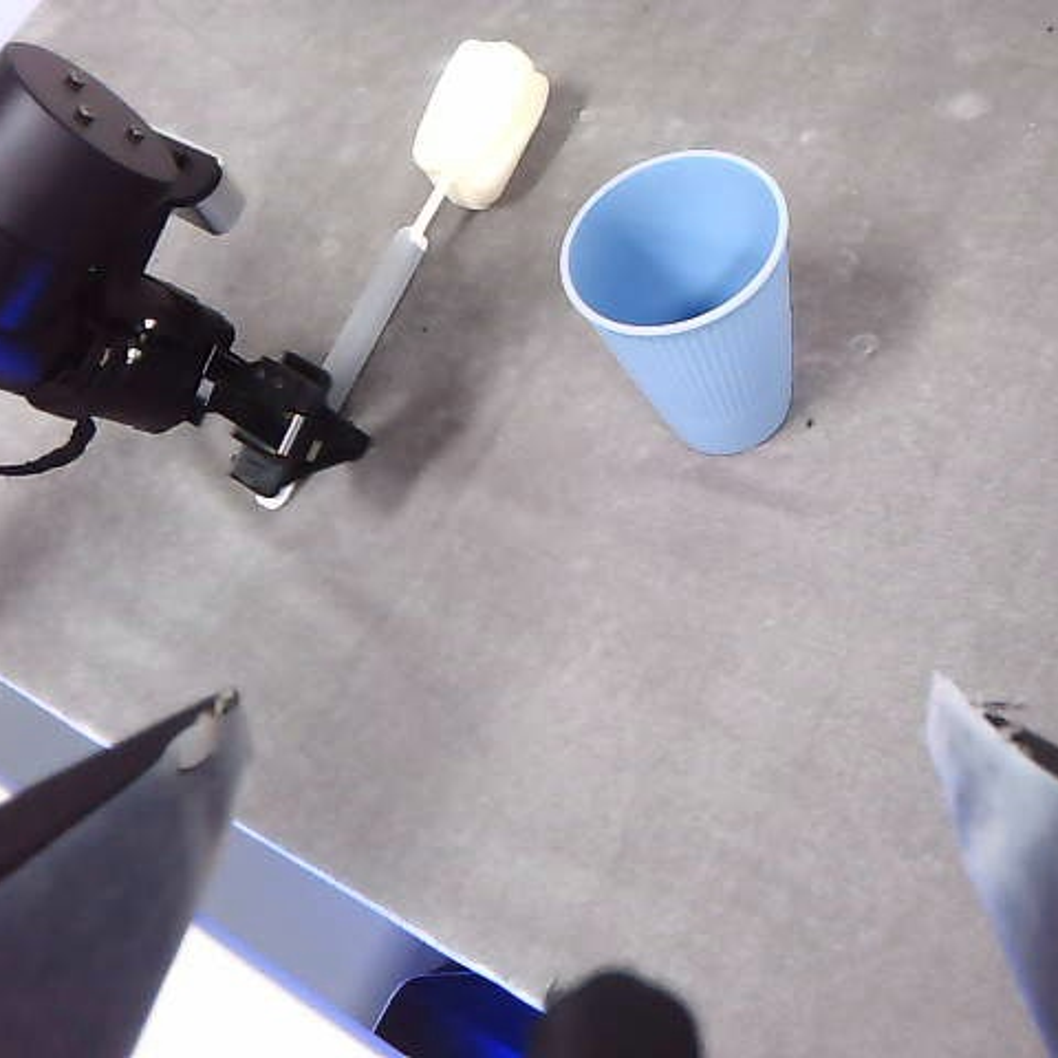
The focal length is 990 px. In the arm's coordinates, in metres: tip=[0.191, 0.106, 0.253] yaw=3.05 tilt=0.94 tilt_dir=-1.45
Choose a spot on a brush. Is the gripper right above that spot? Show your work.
Brush: at (397, 263)
Going straight down, the gripper lands at: (794, 965)
Offset right in the image ≈ -0.173 m
Offset up in the image ≈ 0.344 m
Image right, in the arm's axes = (cos(yaw), sin(yaw)) = (cos(3.05), sin(3.05)) = (-0.996, 0.091)
Image up, in the arm's axes = (-sin(yaw), cos(yaw)) = (-0.091, -0.996)
Move = offset right × image right + offset up × image up = -0.173 × (-0.996, 0.091) + 0.344 × (-0.091, -0.996) = (0.141, -0.358) m
New position = tip + move = (0.191, 0.106) + (0.141, -0.358) = (0.332, -0.252) m
Length of the move = √(0.141² + (-0.358)²) = 0.385 m
Lined up (within 0.02 m)? 0.385 ≥ 0.02, so no
